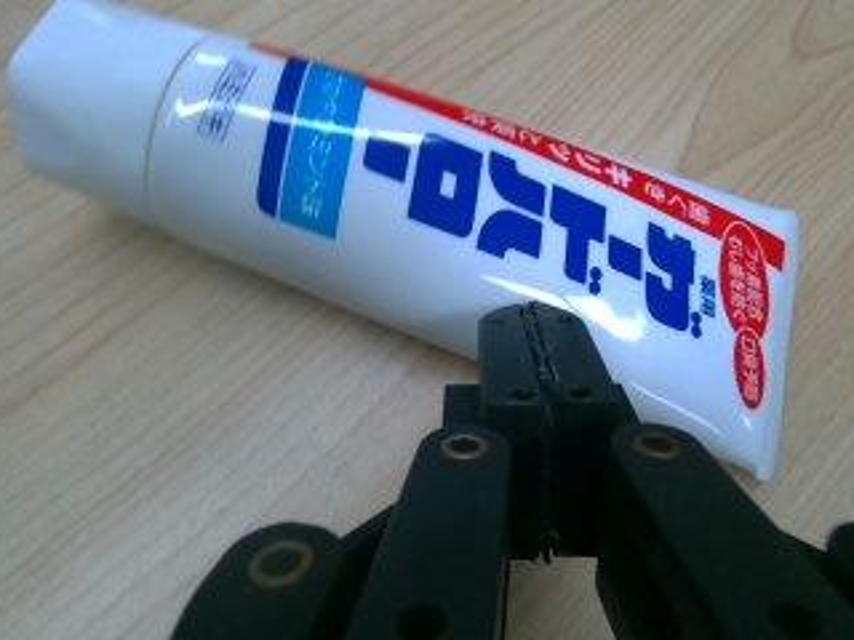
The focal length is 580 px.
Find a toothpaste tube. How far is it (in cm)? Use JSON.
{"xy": [414, 206], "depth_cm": 10.8}
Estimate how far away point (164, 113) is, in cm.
10.2
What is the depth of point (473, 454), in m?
0.07
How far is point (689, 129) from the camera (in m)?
0.15
